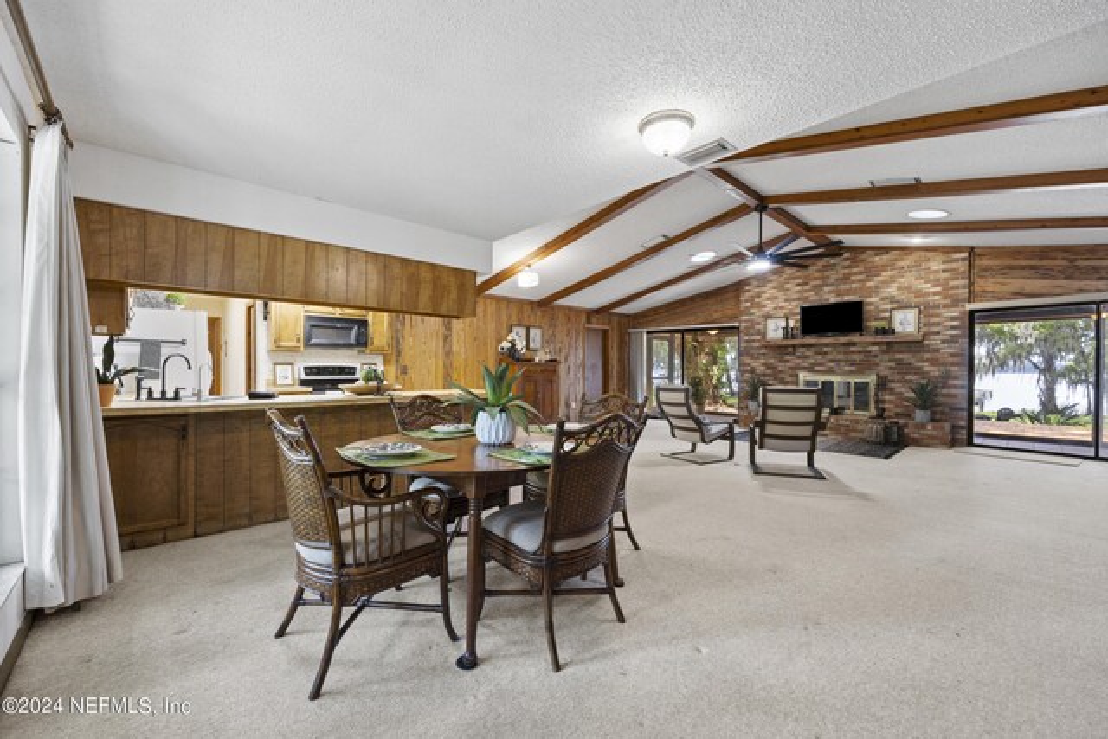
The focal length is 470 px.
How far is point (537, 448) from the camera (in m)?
2.278
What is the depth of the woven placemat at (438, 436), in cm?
268.8
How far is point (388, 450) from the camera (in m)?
2.186
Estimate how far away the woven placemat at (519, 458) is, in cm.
203.1
